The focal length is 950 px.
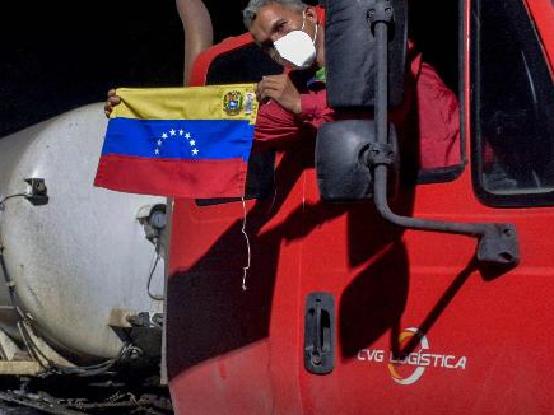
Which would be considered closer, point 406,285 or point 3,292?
point 406,285

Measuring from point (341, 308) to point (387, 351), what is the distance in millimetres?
237

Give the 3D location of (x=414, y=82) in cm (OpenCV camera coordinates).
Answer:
(41, -38, 296)

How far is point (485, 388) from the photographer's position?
2.60 m

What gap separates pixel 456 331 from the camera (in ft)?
8.78

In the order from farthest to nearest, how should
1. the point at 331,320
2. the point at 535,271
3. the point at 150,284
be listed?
the point at 150,284 → the point at 331,320 → the point at 535,271

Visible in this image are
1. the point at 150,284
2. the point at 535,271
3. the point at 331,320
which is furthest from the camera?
the point at 150,284

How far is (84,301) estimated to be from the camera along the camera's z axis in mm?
5601

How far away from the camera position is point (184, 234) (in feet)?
12.8

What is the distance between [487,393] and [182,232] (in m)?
1.66

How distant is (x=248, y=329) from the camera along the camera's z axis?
3.43 meters

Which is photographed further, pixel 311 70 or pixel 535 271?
pixel 311 70

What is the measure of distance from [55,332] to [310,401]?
297 cm

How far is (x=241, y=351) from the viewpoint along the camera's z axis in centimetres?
346

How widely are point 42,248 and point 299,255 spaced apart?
9.06 feet

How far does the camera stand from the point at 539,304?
250 centimetres

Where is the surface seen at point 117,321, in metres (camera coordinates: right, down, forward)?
(-0.94, 0.67, 5.54)

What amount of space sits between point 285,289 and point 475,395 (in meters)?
0.86

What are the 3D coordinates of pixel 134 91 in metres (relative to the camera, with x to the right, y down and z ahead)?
(-0.55, -0.45, 3.62)

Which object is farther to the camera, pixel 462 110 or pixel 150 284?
pixel 150 284

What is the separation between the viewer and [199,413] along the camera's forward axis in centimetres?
370

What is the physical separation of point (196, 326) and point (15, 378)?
3338 mm

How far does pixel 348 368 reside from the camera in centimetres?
297
